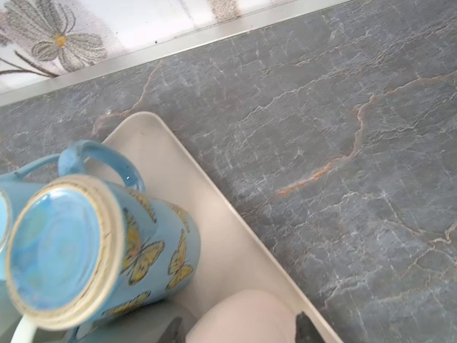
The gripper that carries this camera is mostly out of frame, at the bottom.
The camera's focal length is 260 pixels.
how far do the fingers have to go forward to get to the butterfly mug
Report lengths in cm. The approach depth from the fingertips to the butterfly mug is about 4.9 cm.
How far forward until the jaws are level with the beige tray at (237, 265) (cm)? In the pointing direction, the distance still to close between the jaws and the beige tray is 11.7 cm.
is the butterfly mug on the gripper's right side
True or false? false
